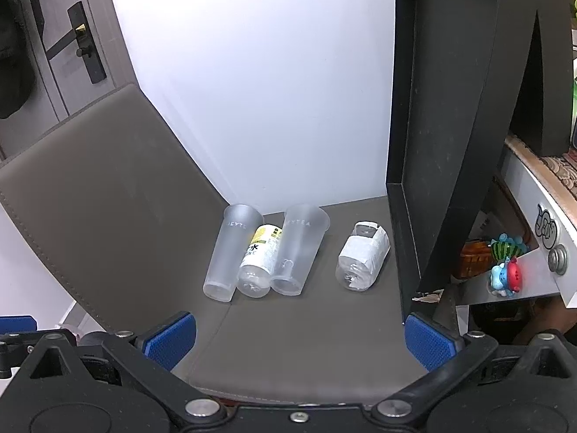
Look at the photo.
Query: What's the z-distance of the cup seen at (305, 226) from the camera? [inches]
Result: It's 21.8 in away.
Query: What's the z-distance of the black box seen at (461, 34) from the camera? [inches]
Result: It's 10.4 in away.
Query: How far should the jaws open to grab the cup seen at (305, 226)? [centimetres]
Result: Approximately 6.3 cm.
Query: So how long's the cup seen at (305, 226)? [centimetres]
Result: Somewhere around 16.0 cm.
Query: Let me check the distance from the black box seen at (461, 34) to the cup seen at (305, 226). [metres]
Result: Roughly 0.384 m in a straight line.
